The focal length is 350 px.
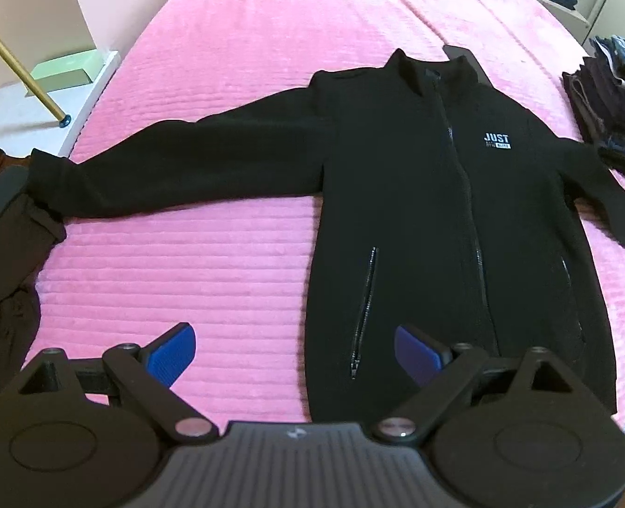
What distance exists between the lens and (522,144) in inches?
20.04

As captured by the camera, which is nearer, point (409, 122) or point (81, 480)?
point (81, 480)

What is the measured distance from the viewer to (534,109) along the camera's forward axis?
23.16 inches

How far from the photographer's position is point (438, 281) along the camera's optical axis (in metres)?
0.402

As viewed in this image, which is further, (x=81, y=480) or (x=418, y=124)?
(x=418, y=124)

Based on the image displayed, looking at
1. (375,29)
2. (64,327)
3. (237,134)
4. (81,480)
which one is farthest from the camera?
(375,29)

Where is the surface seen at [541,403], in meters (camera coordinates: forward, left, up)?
(0.062, -0.053, -0.034)

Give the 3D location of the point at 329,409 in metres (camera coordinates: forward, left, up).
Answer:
(0.339, -0.019, -0.163)

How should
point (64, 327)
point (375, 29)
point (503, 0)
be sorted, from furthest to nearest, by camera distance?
point (503, 0) → point (375, 29) → point (64, 327)

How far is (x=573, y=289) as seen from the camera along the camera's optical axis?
40.9cm

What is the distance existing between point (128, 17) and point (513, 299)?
976 mm

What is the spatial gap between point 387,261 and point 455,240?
0.100 m

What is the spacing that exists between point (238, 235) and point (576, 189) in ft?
1.885

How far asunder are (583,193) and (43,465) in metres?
0.711

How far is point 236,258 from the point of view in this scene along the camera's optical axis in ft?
1.344

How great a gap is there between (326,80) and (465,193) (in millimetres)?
290

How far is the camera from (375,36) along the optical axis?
0.630 metres

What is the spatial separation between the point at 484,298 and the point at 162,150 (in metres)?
0.482

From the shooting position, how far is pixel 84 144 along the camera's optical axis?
1.584 ft

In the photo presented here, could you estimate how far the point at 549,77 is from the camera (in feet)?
2.163

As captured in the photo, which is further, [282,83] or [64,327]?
[282,83]

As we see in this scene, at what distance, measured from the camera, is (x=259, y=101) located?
0.510 m

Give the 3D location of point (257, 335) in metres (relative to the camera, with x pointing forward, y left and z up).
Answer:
(0.372, 0.060, -0.090)
